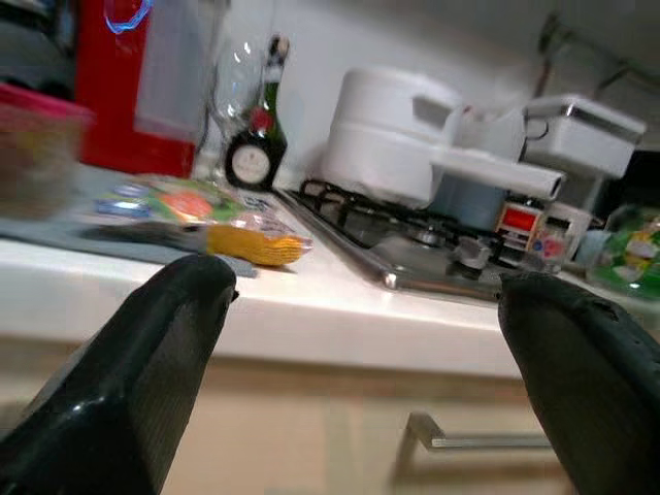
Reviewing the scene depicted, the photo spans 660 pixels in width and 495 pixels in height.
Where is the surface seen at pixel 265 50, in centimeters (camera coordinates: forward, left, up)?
(67.8, 10.7, 31.1)

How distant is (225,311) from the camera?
100 millimetres

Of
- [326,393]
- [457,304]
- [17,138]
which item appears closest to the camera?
[17,138]

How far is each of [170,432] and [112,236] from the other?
19.3cm

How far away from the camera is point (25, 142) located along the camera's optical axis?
0.221 metres

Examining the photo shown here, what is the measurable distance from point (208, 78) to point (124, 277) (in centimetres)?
44.1

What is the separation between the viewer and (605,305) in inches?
2.87

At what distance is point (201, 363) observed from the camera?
87mm

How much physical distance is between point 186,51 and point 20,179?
0.344 meters

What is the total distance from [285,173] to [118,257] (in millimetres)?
556

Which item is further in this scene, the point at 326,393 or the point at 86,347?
the point at 326,393

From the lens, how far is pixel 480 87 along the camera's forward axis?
85.9cm

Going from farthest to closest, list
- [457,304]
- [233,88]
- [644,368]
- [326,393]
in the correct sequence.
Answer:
[233,88]
[457,304]
[326,393]
[644,368]

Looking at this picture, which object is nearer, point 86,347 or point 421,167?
point 86,347

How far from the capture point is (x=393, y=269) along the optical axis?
0.320 metres

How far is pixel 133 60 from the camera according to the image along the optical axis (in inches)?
18.69

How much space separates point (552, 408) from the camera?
0.269ft

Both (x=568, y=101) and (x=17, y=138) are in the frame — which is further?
(x=568, y=101)

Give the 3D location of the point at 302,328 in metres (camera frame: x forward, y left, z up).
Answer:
(0.243, 0.017, -0.051)

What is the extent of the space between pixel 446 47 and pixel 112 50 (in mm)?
622

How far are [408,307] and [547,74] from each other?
2.743ft

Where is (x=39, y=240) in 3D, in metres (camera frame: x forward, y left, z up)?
(0.211, 0.148, 0.000)

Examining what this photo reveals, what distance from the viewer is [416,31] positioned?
2.666 ft
